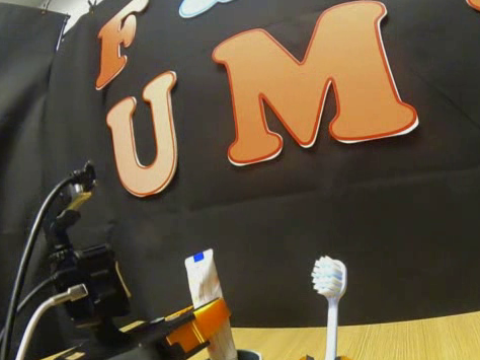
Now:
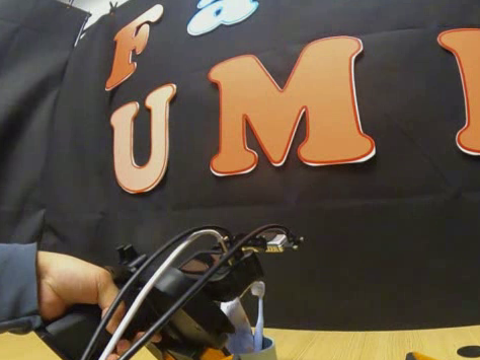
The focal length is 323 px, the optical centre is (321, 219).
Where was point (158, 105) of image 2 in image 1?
[158, 97]
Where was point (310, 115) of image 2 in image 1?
[338, 86]
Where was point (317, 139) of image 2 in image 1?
[350, 112]
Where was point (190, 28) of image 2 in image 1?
[183, 11]
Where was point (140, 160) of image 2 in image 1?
[145, 160]
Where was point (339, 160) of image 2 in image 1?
[379, 134]
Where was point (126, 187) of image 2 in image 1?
[133, 190]
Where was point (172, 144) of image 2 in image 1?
[180, 137]
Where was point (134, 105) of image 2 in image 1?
[130, 101]
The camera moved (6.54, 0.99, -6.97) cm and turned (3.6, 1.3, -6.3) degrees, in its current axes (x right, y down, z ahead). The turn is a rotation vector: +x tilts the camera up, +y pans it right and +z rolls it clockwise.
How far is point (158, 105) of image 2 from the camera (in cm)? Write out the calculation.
Match in image 1: (158, 97)
Lens distortion: too large to triangulate
Estimated depth ≈ 74.6 cm
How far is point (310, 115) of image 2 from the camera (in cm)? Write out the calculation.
Match in image 1: (338, 86)
Lens distortion: too large to triangulate
Estimated depth ≈ 60.8 cm
